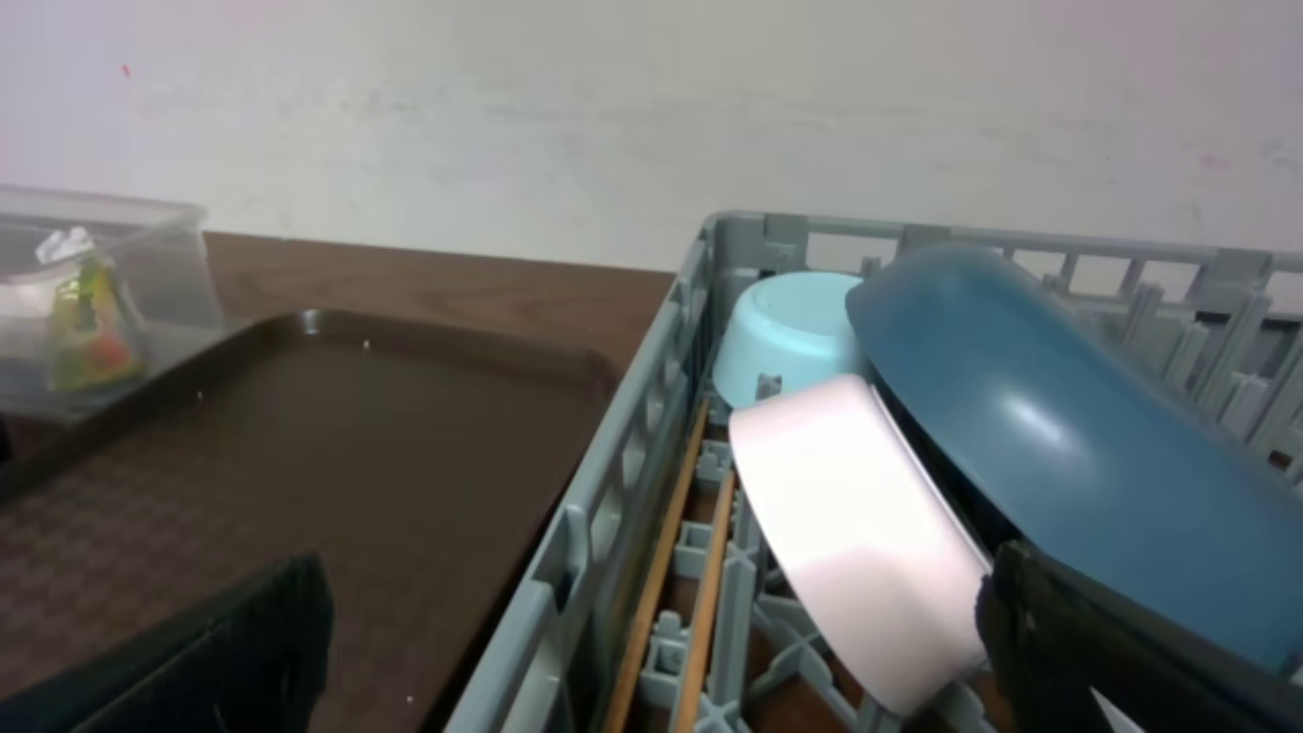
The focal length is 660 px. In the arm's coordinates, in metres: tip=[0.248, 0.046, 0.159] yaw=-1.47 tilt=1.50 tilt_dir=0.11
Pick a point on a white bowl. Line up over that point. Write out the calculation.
White bowl: pixel (884, 562)
Where the gripper would land: below the image
Error right in the image ≈ 0.066 m
Error up in the image ≈ 0.072 m
Image right, in the arm's axes = (cos(yaw), sin(yaw)) = (cos(-1.47), sin(-1.47)) = (0.101, -0.995)
Image up, in the arm's axes = (-sin(yaw), cos(yaw)) = (0.995, 0.101)
Move = error right × image right + error up × image up = 0.066 × (0.101, -0.995) + 0.072 × (0.995, 0.101) = (0.078, -0.058) m
Target = tip + move = (0.248, 0.046) + (0.078, -0.058) = (0.326, -0.012) m
Distance to move = √(0.078² + (-0.058)²) = 0.097 m
Lined up already (within 0.02 m)? 0.097 ≥ 0.02, so no
